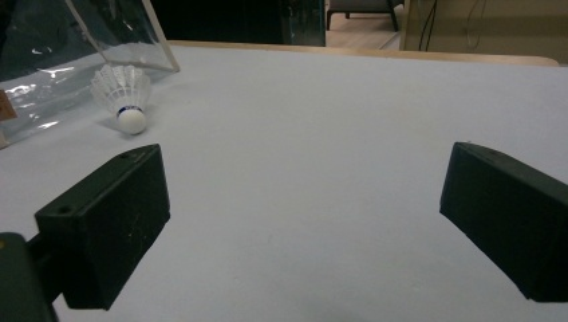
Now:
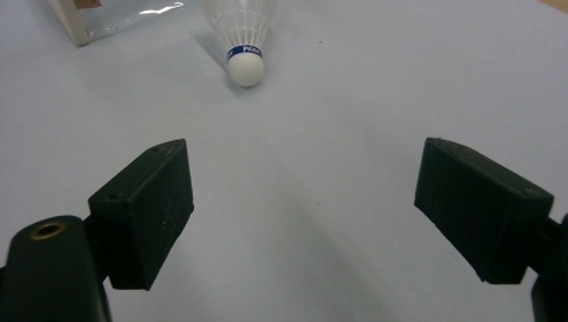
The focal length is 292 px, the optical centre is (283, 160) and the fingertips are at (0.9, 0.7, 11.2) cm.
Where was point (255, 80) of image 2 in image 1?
[141, 126]
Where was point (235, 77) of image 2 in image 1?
[123, 127]
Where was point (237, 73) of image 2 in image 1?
[124, 123]
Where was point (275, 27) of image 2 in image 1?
[155, 103]
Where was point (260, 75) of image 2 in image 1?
[144, 124]
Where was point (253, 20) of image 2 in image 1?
[131, 91]
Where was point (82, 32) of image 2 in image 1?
[1, 138]
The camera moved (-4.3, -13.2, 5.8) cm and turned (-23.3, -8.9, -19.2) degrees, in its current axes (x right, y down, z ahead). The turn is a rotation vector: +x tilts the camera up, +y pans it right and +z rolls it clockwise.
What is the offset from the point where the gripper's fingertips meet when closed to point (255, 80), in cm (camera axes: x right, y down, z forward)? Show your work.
Match in image 1: (141, 126)
Lens distortion: small
Without the rotation = (141, 126) rotated by (23.3, 8.9, 19.2) degrees = (216, -45)
Parallax in y = -45 - 80 = -125 px
Pixels from centre = -45 - 160 = -205 px
Depth = (focal length * move down - pixels from centre * move ahead) / parallax = (292 * (-13.2) - (-205) * 5.8) / (-125) = (-3854.4 - (-1189)) / (-125) = -2665.4 / (-125) = 21.3 cm
Right of the camera = (x - centre x) * depth / focal length = (255 - 283) * 21.3 / 292 = -2.0 cm
Down from the camera = (y - centre y) * depth / focal length = (80 - 160) * 21.3 / 292 = -5.8 cm
Offset = (right, down, depth) - fingertips = (-2.0, -5.8, 21.3) - (0.9, 0.7, 11.2) = (-2.9, -6.5, 10.1) cm
Would closing now pinch that exact spot? no
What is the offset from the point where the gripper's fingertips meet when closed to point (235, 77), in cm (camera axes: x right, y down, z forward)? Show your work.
Match in image 1: (123, 127)
Lens distortion: small
Without the rotation = (123, 127) rotated by (23.3, 8.9, 19.2) degrees = (198, -50)
Parallax in y = -50 - 77 = -127 px
Pixels from centre = -50 - 160 = -210 px
Depth = (focal length * move down - pixels from centre * move ahead) / parallax = (292 * (-13.2) - (-210) * 5.8) / (-127) = (-3854.4 - (-1218)) / (-127) = -2636.4 / (-127) = 20.8 cm
Right of the camera = (x - centre x) * depth / focal length = (235 - 283) * 20.8 / 292 = -3.4 cm
Down from the camera = (y - centre y) * depth / focal length = (77 - 160) * 20.8 / 292 = -5.9 cm
Offset = (right, down, depth) - fingertips = (-3.4, -5.9, 20.8) - (0.9, 0.7, 11.2) = (-4.3, -6.6, 9.6) cm
Would closing now pinch that exact spot? no
